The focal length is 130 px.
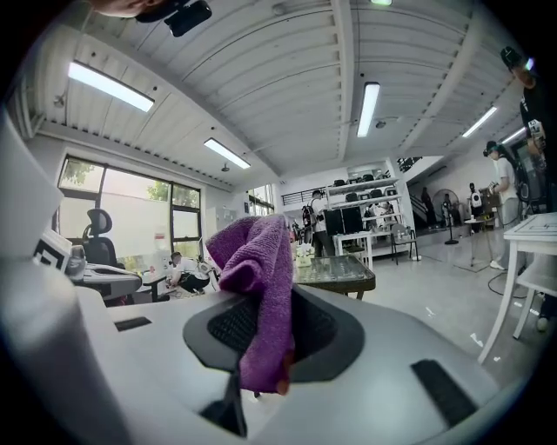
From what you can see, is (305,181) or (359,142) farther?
(305,181)

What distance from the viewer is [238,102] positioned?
5.060 ft

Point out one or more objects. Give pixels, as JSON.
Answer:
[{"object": "cloth", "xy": [257, 260]}]

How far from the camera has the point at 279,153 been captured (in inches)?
123.47

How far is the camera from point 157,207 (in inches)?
101.99

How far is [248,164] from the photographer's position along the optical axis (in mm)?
2791

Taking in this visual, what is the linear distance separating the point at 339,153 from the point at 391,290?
10.762 feet

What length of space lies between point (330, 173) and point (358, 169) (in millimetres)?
1295

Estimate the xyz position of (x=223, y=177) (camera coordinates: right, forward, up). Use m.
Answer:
(-1.804, 4.010, 1.398)

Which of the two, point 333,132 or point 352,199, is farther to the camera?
point 352,199

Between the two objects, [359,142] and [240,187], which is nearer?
[359,142]

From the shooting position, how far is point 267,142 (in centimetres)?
263.4

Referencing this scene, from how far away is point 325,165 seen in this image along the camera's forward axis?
3.621m

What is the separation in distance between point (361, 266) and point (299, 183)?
5278 mm

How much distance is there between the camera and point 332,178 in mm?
5241

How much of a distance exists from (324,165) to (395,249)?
2895mm

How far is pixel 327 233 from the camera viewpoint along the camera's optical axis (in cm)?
223.1

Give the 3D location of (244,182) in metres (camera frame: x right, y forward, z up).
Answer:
(-1.190, 4.502, 1.365)
